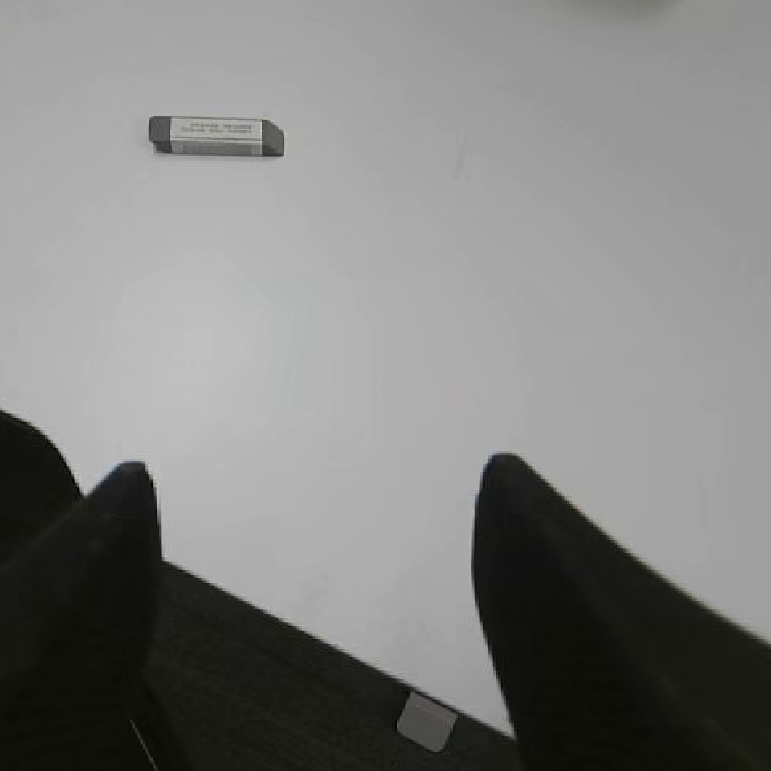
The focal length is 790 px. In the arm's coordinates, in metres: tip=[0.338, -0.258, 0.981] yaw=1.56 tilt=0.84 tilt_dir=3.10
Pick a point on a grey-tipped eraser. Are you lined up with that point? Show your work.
Grey-tipped eraser: at (183, 135)
Spot straight below the gripper: (298, 627)
Offset right in the image ≈ -0.054 m
Offset up in the image ≈ 0.220 m
Image right, in the arm's axes = (cos(yaw), sin(yaw)) = (cos(1.56), sin(1.56)) = (0.011, 1.000)
Image up, in the arm's axes = (-sin(yaw), cos(yaw)) = (-1.000, 0.011)
Move = offset right · image right + offset up · image up = -0.054 · (0.011, 1.000) + 0.220 · (-1.000, 0.011) = (-0.221, -0.052) m
Goal = tip + move = (0.338, -0.258) + (-0.221, -0.052) = (0.117, -0.310) m
Distance to move = √((-0.221)² + (-0.052)²) = 0.227 m
Lined up (within 0.02 m)? 0.227 ≥ 0.02, so no
